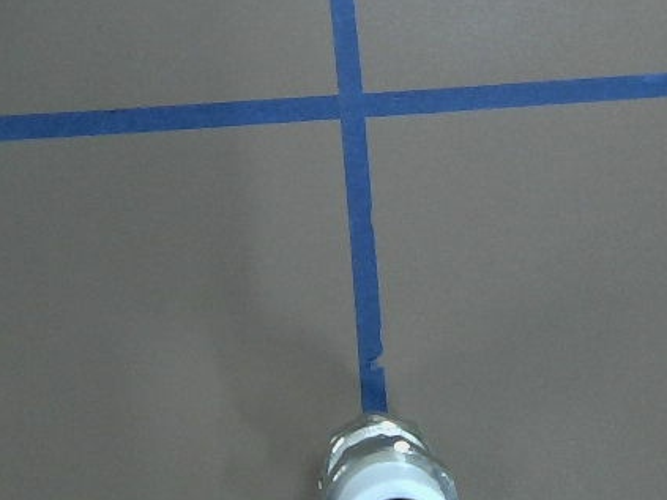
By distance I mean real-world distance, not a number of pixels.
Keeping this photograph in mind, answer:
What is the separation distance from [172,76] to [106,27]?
33 millimetres

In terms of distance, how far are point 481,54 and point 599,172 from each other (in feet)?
0.22

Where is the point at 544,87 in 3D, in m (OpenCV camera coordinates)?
(0.087, -0.067, 0.294)

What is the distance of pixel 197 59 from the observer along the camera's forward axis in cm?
29.1

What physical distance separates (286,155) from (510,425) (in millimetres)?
139

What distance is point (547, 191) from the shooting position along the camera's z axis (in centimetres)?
29.3

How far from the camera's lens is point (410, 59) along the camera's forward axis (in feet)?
0.96

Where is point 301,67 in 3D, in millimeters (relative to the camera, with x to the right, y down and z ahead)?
(-13, -74, 292)

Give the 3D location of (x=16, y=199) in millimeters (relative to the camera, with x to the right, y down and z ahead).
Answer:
(-124, -20, 287)

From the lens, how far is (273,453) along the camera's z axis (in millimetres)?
286

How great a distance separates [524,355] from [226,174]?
0.14 meters

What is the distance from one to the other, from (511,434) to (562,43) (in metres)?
0.16

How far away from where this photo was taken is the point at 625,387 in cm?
29.1

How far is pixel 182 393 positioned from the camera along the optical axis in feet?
0.94

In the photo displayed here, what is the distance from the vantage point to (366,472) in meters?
0.21

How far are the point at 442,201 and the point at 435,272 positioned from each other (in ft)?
0.09

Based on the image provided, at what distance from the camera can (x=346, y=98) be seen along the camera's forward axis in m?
0.29

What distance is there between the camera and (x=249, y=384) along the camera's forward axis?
28.7 centimetres
